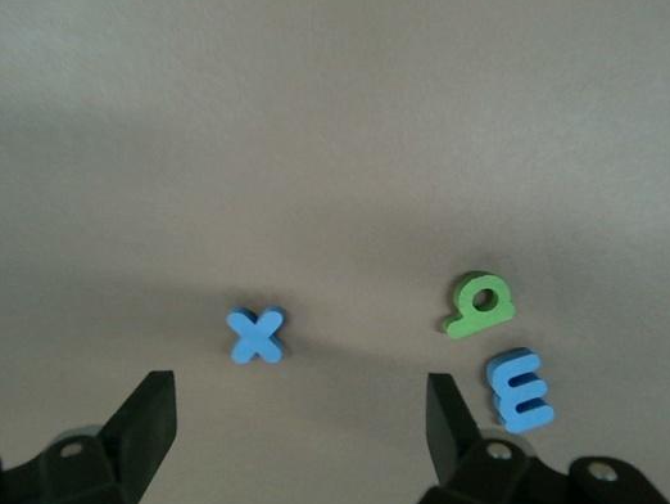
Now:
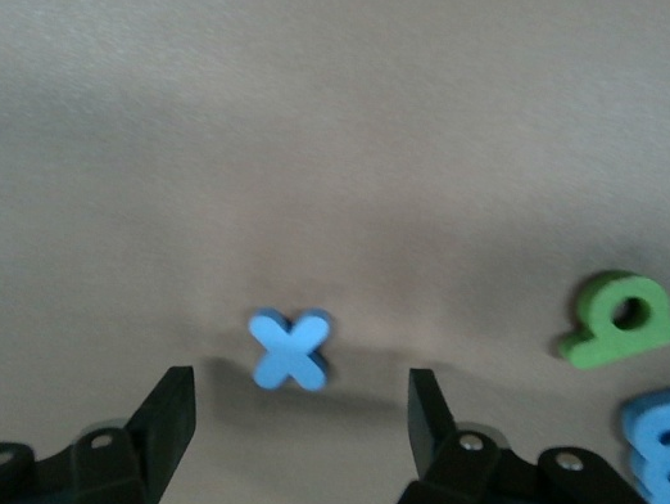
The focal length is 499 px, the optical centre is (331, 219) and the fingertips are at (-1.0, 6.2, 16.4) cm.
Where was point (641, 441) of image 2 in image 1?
[497, 386]
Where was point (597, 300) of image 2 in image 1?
[463, 292]
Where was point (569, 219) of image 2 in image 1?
[444, 237]
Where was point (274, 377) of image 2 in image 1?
[245, 355]
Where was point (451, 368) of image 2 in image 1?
[369, 343]
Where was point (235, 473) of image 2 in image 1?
[217, 425]
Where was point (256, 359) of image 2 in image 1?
[232, 342]
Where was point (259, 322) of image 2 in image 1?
[233, 316]
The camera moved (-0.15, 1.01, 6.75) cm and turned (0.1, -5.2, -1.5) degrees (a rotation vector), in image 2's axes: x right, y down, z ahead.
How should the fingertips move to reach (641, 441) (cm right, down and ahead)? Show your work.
Match in image 1: (497, 386)
Lens distortion: small
With the camera's turn undone = (497, 386) rotated by (-0.1, 5.2, 1.5) degrees = (544, 398)
Parallax in x = 544 - 641 = -97 px
Pixels from centre = 544 - 331 = 213 px
Depth = (focal length × move right - pixels from centre × move ahead) / parallax = (499 × (-0.15) - 213 × 6.75) / (-97) = (-74.85 - 1437.75) / (-97) = -1512.6 / (-97) = 15.6 cm
Right of the camera = (x - centre x) × depth / focal length = (641 - 331) × 15.6 / 499 = 9.7 cm
Down from the camera = (y - centre y) × depth / focal length = (441 - 219) × 15.6 / 499 = 6.9 cm
From the fingertips = (right, down, depth) - fingertips = (9.7, 6.9, 15.6) - (-1.0, 6.2, 16.4) = (10.7, 0.7, -0.8) cm
Is that point where the fingertips would close? no
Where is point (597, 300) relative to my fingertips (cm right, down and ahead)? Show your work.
Match in image 1: (463, 292)
Lens distortion: small
With the camera's turn undone = (463, 292) rotated by (-0.1, 5.2, 1.5) degrees = (511, 299)
Parallax in x = 511 - 597 = -86 px
Pixels from centre = 511 - 331 = 180 px
Depth = (focal length × move right - pixels from centre × move ahead) / parallax = (499 × (-0.15) - 180 × 6.75) / (-86) = (-74.85 - 1215) / (-86) = -1289.85 / (-86) = 15.0 cm
Right of the camera = (x - centre x) × depth / focal length = (597 - 331) × 15.0 / 499 = 8.0 cm
Down from the camera = (y - centre y) × depth / focal length = (300 - 219) × 15.0 / 499 = 2.4 cm
From the fingertips = (right, down, depth) - fingertips = (8.0, 2.4, 15.0) - (-1.0, 6.2, 16.4) = (9.0, -3.8, -1.4) cm
Is that point where the fingertips would close? no
